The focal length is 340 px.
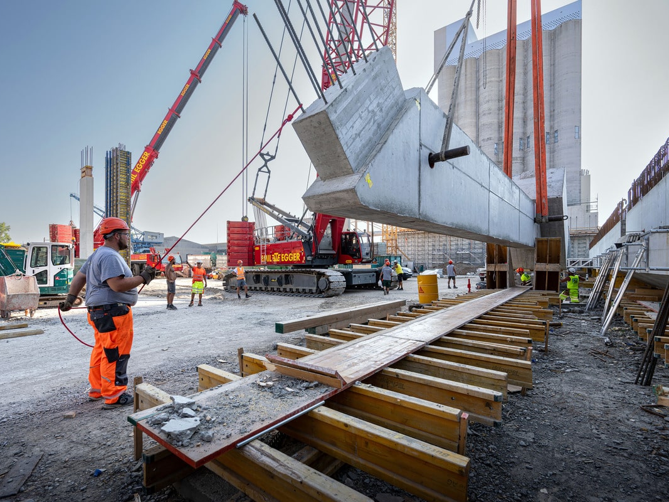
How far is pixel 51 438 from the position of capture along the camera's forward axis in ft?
9.36

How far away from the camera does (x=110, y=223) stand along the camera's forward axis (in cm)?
357

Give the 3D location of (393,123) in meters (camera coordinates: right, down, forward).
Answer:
(0.55, -1.19, 3.13)

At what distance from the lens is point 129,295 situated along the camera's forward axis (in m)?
3.50

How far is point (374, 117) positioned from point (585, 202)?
146 feet

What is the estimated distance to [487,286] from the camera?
10.4 metres

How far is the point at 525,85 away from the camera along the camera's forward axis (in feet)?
117

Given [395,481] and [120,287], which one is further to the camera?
[120,287]

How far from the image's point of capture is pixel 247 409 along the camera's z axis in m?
1.98

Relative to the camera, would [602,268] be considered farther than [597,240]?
No

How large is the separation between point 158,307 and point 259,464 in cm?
1180

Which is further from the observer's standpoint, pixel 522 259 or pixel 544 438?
pixel 522 259

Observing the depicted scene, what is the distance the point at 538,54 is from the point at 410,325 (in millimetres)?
8959

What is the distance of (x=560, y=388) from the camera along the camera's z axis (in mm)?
3789

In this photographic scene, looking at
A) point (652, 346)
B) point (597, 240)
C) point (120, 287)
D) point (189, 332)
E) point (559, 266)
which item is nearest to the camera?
point (120, 287)

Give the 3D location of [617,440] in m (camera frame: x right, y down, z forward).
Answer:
(2.34, 1.56, 2.69)

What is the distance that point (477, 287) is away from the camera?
1466 cm

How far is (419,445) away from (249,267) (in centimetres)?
1782

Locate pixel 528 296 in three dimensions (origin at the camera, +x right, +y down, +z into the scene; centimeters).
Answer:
(451, 106, 766)

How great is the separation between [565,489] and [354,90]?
3.21 meters

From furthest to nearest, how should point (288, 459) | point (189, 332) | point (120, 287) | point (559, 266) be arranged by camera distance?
point (559, 266)
point (189, 332)
point (120, 287)
point (288, 459)

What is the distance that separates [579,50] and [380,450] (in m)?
46.3

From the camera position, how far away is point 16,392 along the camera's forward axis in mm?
3958
